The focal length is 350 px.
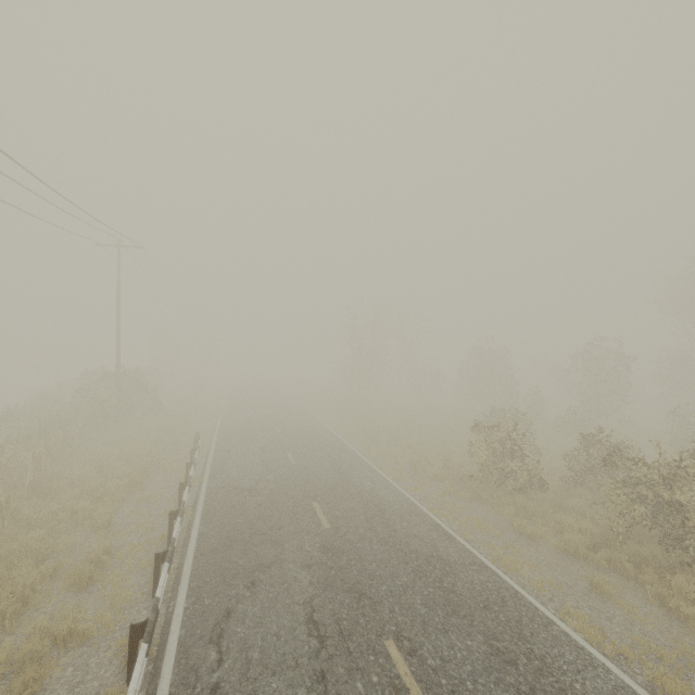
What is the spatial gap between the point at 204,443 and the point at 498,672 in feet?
54.1

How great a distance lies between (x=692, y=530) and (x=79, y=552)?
613 inches

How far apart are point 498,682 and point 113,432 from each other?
21451mm

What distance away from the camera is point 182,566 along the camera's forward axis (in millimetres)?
8289

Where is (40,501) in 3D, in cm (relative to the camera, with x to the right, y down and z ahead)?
(-989, 495, 1120)

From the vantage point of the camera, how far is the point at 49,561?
791 cm

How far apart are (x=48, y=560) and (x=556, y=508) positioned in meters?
15.5

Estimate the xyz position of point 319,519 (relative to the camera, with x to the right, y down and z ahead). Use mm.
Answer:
(-842, 5236, 10570)

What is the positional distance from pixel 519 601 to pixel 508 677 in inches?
87.6

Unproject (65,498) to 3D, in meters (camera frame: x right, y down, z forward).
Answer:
(-9.10, 4.89, 11.23)

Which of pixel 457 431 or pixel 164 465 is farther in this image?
pixel 457 431

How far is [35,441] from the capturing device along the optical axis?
49.1 ft

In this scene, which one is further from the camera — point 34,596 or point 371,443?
point 371,443

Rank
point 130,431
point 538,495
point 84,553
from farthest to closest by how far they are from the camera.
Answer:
point 130,431, point 538,495, point 84,553

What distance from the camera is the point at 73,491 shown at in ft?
37.5

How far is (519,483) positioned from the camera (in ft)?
43.0

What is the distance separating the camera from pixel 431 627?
659 centimetres

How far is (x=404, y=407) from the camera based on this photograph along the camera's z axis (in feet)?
113

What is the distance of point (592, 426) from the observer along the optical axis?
88.3 feet

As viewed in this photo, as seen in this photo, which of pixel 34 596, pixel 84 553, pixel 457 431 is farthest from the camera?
pixel 457 431

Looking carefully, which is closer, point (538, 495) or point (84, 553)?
point (84, 553)
